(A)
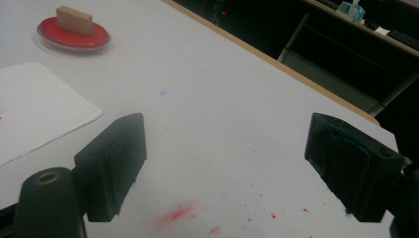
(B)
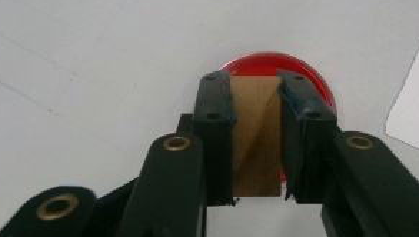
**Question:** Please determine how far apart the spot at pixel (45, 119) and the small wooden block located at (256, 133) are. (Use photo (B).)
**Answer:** 17.4 cm.

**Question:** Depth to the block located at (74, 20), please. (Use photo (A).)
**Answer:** 25.8 cm.

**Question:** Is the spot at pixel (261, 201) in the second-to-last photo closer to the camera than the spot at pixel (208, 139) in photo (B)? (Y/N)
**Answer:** N.

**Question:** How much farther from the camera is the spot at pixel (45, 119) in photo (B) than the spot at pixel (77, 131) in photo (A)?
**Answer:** 3.1 cm.

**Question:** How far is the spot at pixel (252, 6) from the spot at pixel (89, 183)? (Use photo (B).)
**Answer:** 15.5 cm.

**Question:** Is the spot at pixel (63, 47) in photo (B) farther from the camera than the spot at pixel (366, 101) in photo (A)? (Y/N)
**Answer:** N.

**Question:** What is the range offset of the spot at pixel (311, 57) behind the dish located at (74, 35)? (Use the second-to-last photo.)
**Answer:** 130.3 cm.

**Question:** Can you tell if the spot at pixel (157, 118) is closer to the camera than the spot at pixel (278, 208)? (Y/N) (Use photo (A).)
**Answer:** N.

